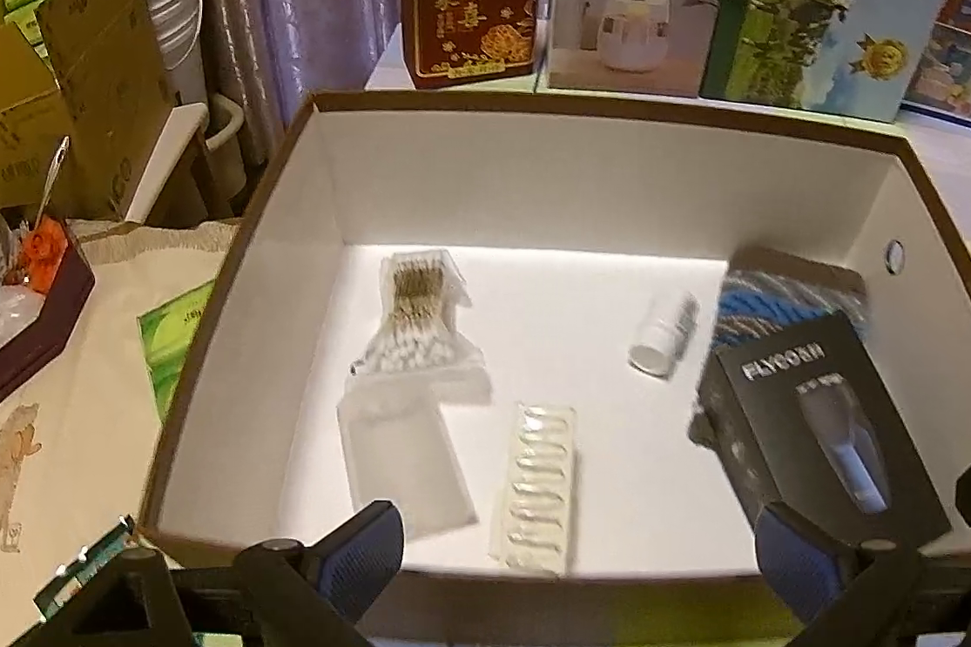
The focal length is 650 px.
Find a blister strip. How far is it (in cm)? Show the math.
Location: (536, 489)
Opposite edges: (502, 488), (574, 493)
Apparent size = √((574 - 502)² + (493 - 488)²) = 72 px
Physical size ≈ 3.0 cm
Depth = focal length · physical size / apparent size = 650 · 3.0 / 72 = 27.1 cm
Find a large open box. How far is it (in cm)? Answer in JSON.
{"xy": [937, 211], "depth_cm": 30.8}
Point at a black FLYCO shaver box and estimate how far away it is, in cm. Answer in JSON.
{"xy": [824, 420], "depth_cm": 28.8}
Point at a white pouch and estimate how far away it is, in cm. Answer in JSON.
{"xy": [406, 454], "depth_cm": 31.7}
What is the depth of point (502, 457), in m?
0.326
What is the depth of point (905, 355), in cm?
34.1
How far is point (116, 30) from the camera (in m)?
0.735
